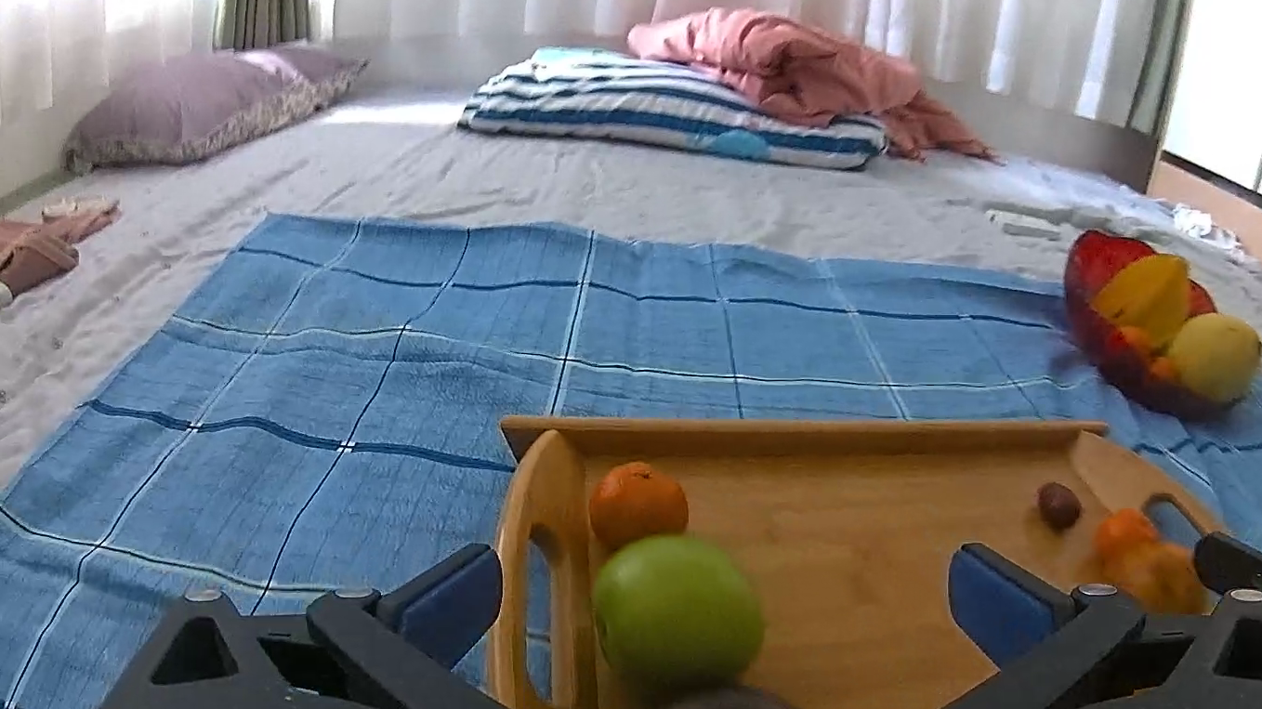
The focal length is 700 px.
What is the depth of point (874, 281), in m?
0.620
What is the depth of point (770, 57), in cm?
100.9
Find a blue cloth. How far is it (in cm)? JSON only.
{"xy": [302, 434], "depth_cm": 32.7}
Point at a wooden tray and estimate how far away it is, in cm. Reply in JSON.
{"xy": [844, 522], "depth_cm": 33.3}
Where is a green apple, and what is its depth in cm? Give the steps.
Location: (678, 618)
Edge pixels: (598, 630), (756, 595)
Apparent span = √((756 - 598)² + (630 - 595)²) = 162 px
True span ≈ 5.3 cm
Depth = focal length · true span / apparent span = 700 · 5.3 / 162 = 22.9 cm
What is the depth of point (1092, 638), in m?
0.078
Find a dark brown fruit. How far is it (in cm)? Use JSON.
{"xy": [1060, 509], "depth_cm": 34.2}
